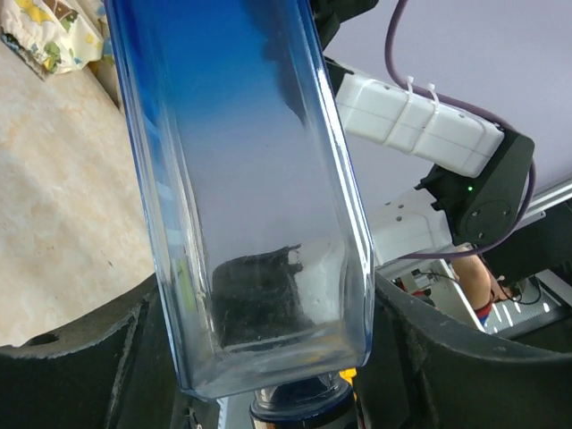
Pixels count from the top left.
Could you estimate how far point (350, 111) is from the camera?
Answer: 36.2 centimeters
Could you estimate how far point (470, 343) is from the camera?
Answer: 7.0 centimeters
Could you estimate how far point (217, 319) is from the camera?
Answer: 9.8 centimeters
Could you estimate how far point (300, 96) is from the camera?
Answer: 11.0 centimeters
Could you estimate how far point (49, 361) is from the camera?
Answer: 5.2 centimeters
